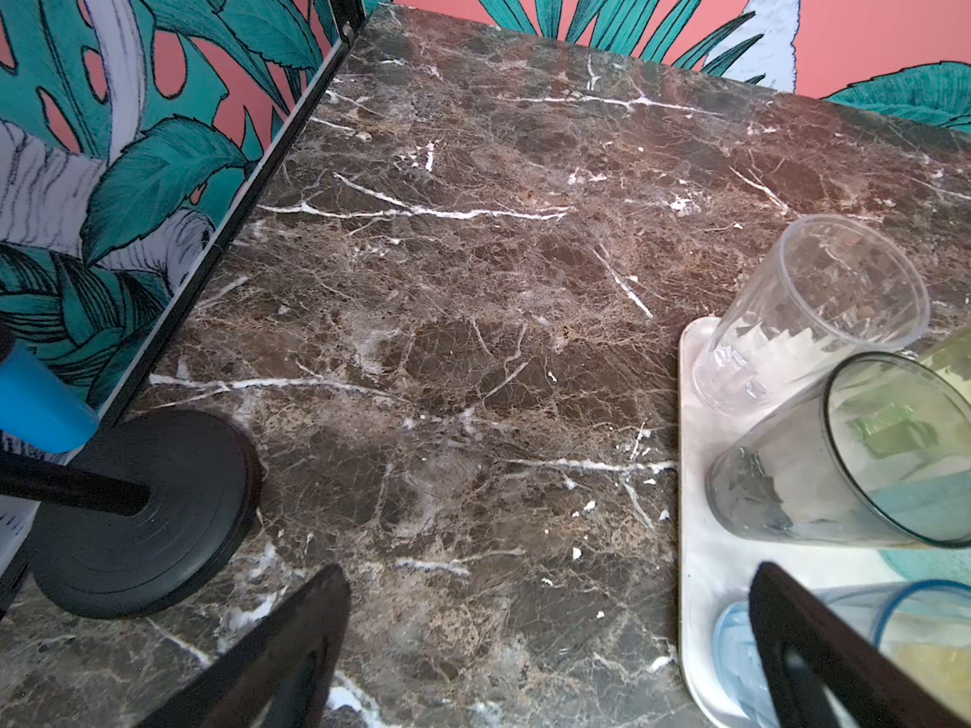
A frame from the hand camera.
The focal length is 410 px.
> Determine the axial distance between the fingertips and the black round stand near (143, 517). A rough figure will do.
11 cm
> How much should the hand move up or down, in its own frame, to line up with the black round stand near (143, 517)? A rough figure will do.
10 cm down
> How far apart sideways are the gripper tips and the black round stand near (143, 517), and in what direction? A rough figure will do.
24 cm to the left
